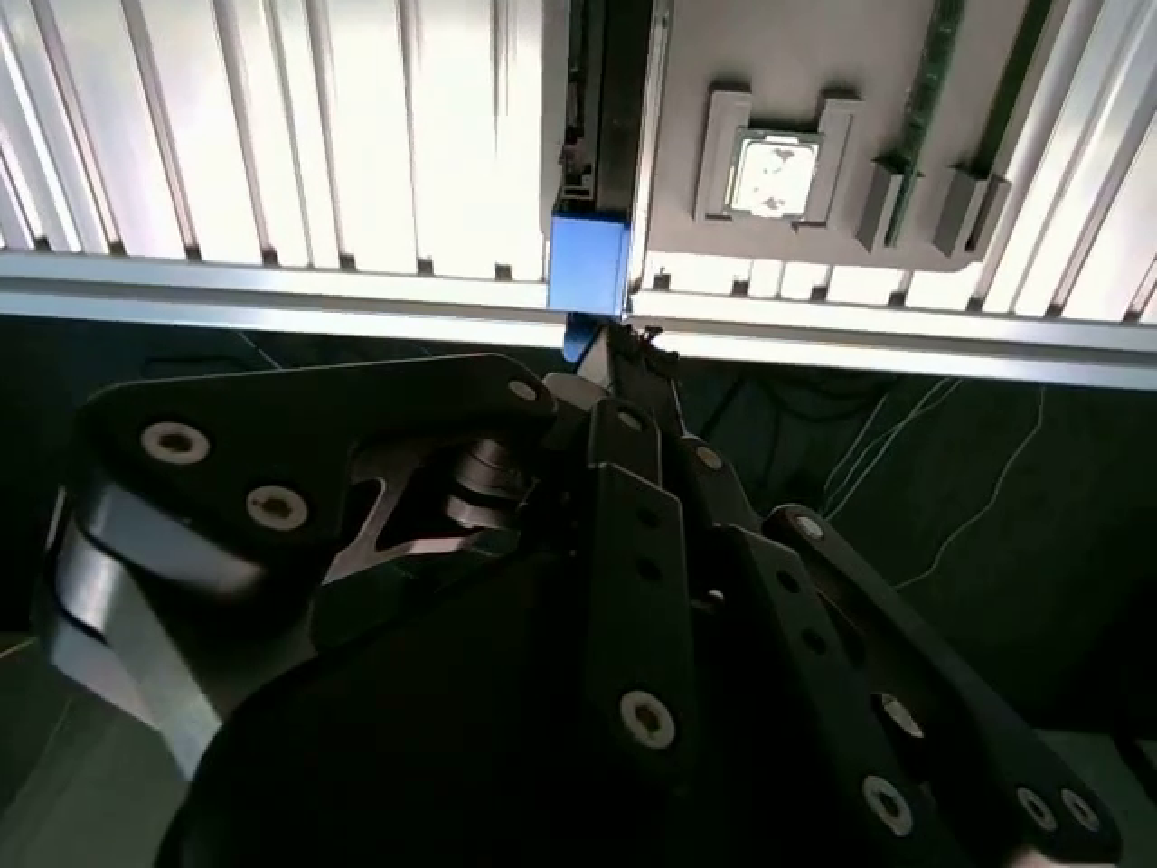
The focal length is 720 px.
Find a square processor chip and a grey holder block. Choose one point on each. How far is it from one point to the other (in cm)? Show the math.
Square processor chip: pixel (772, 163), depth ≈ 30.6 cm
Grey holder block: pixel (886, 181), depth ≈ 30.2 cm
Gap in the image plane ≈ 4.8 cm
Depth gap = 30.6 − 30.2 = 0.4 cm
Straight-line distance = √(gap in the image plane² + depth gap²) = √(4.8² + 0.4²) = 4.8 cm
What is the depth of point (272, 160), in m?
0.333
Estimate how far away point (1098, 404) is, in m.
1.337
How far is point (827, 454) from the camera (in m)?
1.402
